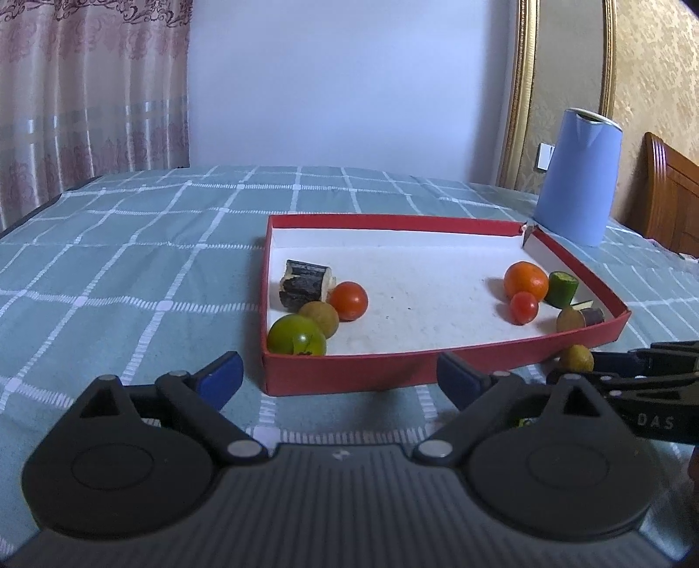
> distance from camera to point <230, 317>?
22.2 centimeters
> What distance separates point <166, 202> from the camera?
41.5 centimeters
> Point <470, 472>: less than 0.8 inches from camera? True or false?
false
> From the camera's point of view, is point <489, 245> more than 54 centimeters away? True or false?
false
